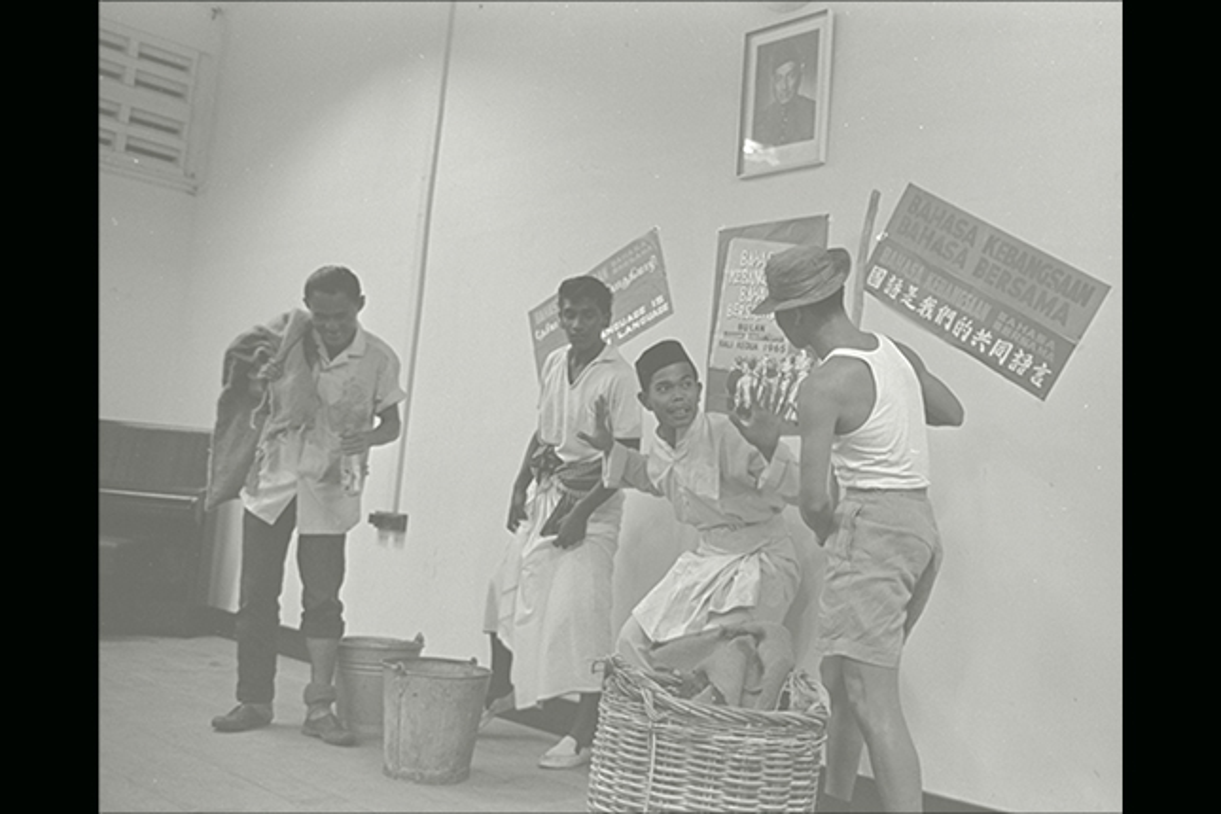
Find the distance between the framed portrait on wall and the camera.
Options: 4.56 m | 2.19 m

4.56 m

Work out how far the surface at 674,122 is from the camera's viewpoint.
Options: 19.21 m | 4.70 m | 9.50 m

4.70 m

distance camera the seated man at 705,502
Options: 4.36 m | 2.37 m

4.36 m

How far off is the standing man in white shirt at 565,530 from whoever took this picture?
Options: 4.43 m | 6.61 m

4.43 m

